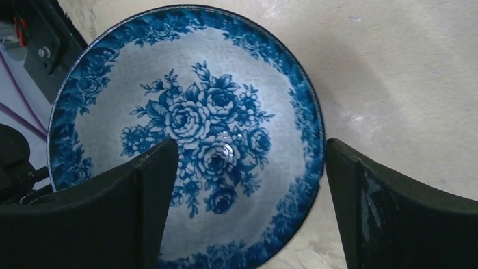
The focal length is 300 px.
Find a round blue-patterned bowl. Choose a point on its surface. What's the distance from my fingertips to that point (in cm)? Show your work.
Where the fingertips would meet: pixel (251, 142), depth ≈ 15.0 cm
Round blue-patterned bowl: pixel (187, 76), depth ≈ 14.0 cm
Ahead = object depth - fingertip depth = 14.0 - 15.0 = -1.0 cm
Right of the fingertips ≈ -3.0 cm
Down from the fingertips ≈ -3.2 cm
Distance = sqrt(ahead^2 + right^2 + down^2) = sqrt((-1.0)^2 + (-3.0)^2 + (-3.2)^2) = 4.5 cm
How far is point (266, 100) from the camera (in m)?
0.135
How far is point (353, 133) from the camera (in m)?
0.206
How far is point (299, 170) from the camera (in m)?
0.130
